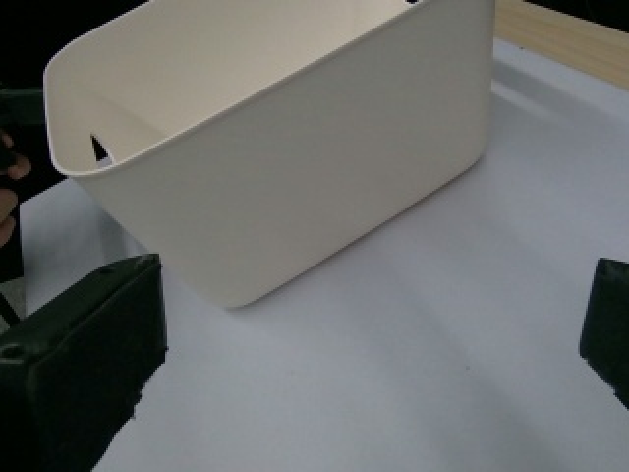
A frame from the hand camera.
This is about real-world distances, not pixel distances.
distance from the point at (232,81) to the point at (181,197) is roughly 19.2 cm
In this image, the depth of the point at (232,81) is roughly 36.6 cm.
In this image, the depth of the point at (116,174) is roughly 18.8 cm.
In this image, the depth of the point at (138,69) is roughly 32.4 cm.
Of the two, the point at (400,95) and the point at (472,217), the one nearest the camera is the point at (400,95).
